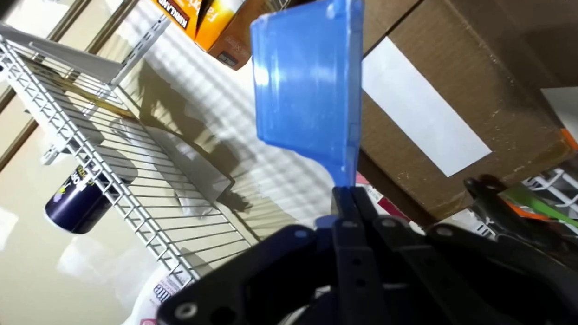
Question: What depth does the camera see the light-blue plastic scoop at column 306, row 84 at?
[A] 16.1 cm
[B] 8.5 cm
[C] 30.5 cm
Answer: A

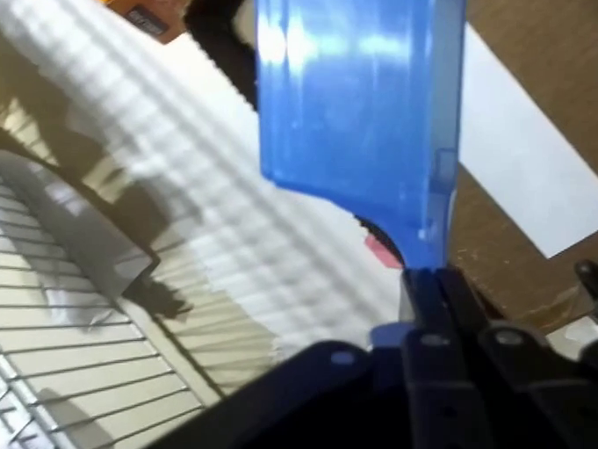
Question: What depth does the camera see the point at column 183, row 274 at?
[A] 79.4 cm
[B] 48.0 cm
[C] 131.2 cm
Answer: A

